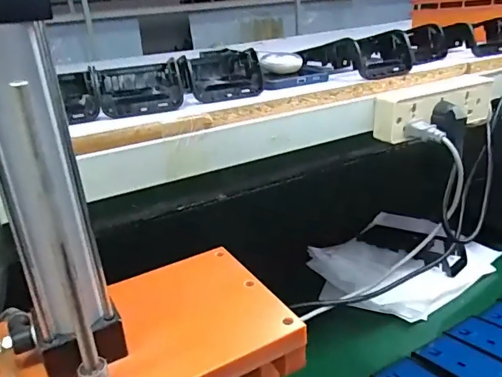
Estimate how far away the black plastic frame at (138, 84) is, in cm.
45.1
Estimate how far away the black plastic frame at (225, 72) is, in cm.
49.9
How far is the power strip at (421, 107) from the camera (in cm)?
53.6
